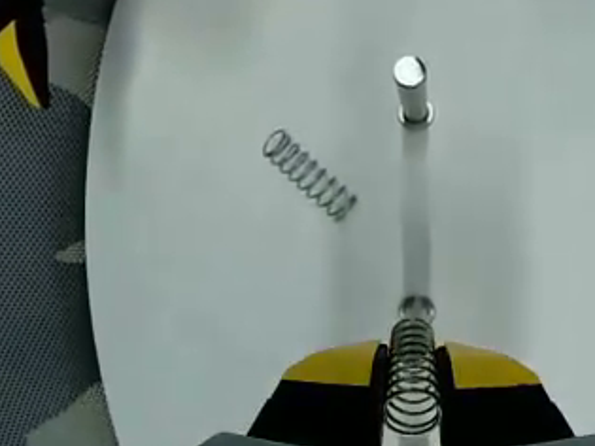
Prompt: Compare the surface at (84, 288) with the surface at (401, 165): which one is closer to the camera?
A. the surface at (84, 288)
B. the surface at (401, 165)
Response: B

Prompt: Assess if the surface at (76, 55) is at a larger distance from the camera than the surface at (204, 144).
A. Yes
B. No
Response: A

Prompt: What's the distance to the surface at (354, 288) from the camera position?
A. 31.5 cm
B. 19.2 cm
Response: B

